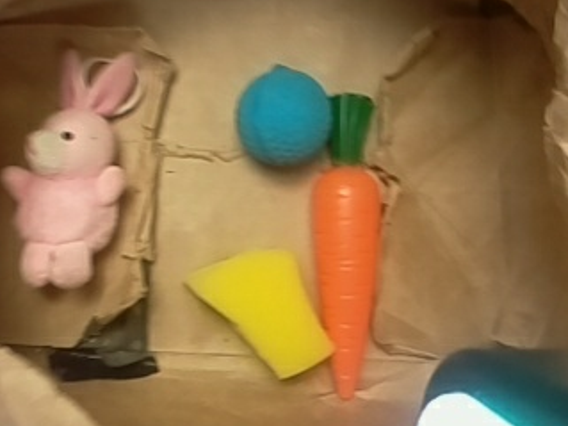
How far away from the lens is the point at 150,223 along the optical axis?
10.15 inches

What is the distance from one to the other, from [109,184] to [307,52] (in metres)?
0.107

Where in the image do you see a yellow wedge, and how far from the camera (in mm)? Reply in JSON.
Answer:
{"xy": [264, 312], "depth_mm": 240}

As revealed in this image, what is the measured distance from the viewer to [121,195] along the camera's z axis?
0.255 meters

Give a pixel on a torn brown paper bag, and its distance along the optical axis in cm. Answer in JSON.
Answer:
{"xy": [554, 139], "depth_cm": 18.0}

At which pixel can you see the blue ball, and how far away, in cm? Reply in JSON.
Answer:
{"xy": [284, 113], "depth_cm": 23.5}

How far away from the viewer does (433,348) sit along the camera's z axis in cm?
26.4

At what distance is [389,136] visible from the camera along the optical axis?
0.872 feet

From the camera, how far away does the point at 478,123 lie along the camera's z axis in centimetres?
27.1

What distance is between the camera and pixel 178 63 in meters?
0.266

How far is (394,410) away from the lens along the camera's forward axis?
9.82 inches

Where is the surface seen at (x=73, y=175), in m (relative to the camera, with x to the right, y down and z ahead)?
(-0.084, -0.015, 0.230)

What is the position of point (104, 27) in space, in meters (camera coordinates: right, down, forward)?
(-0.081, -0.086, 0.260)

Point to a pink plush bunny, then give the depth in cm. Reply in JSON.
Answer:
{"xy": [70, 196], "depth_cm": 22.9}

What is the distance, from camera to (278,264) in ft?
0.793

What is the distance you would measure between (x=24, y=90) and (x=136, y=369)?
13.9 centimetres

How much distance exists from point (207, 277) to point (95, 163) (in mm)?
66

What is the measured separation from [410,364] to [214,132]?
0.133m

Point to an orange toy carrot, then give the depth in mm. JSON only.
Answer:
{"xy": [348, 255], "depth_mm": 249}
